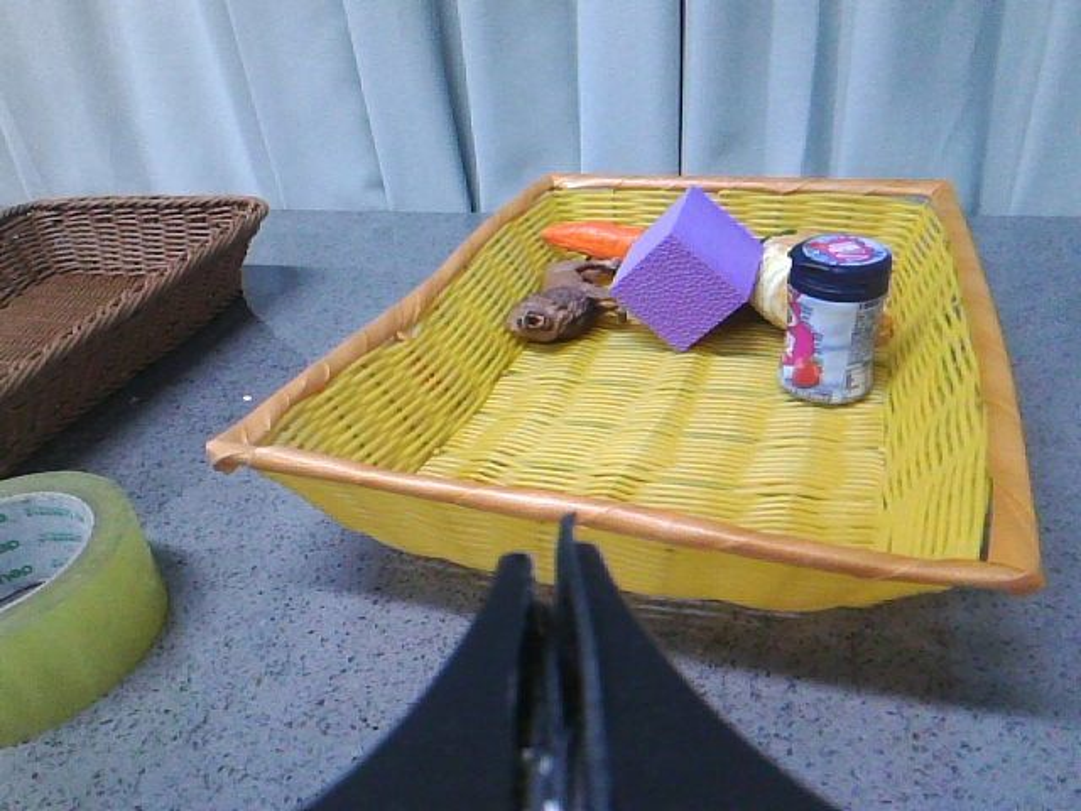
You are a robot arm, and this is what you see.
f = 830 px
I want to know how far the tape is from the camera. Tell me briefly. Looks like 31.6 cm.
Would the purple wedge sponge go between two walls 20 cm apart? Yes.
depth check: the orange carrot-like toy vs the purple wedge sponge, which is farther
Tell me briefly. That would be the orange carrot-like toy.
